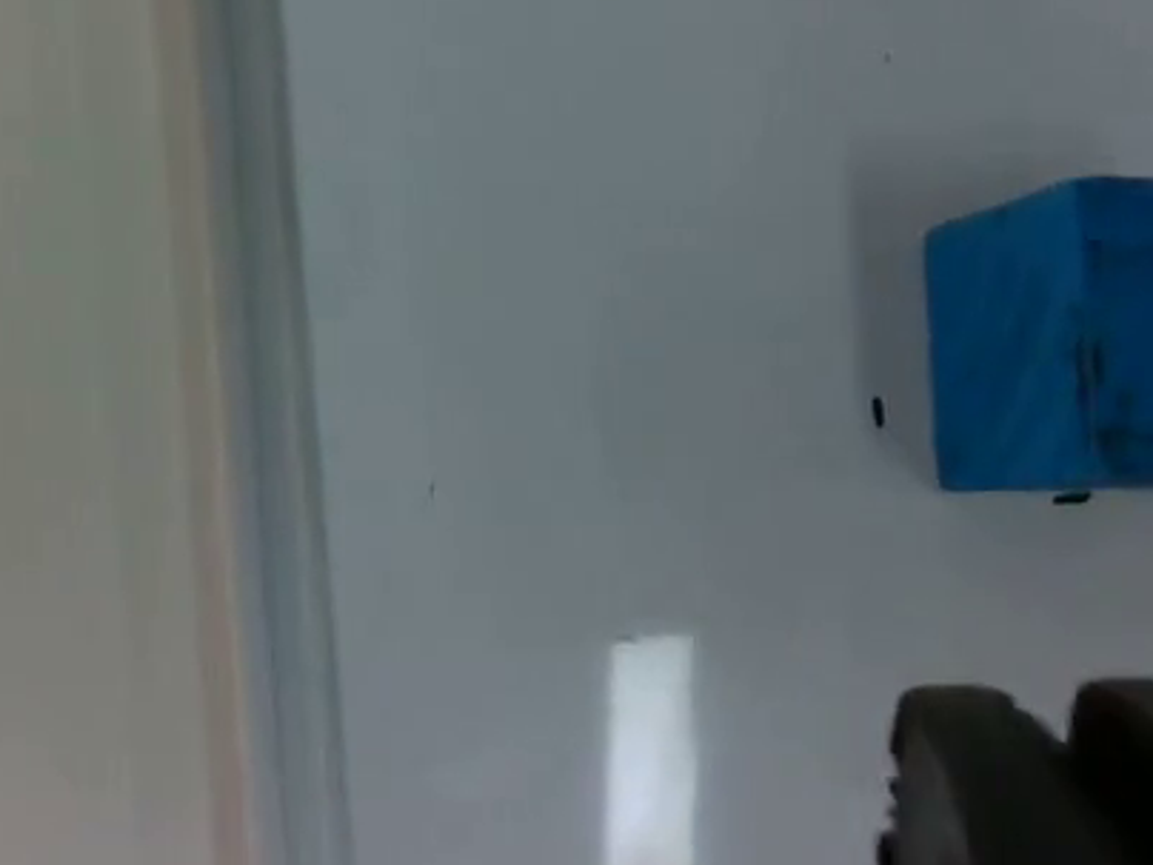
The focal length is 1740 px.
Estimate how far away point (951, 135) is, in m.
0.342
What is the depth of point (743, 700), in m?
0.313
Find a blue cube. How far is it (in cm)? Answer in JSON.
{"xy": [1094, 332], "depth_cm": 28.2}
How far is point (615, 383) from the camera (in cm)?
31.9
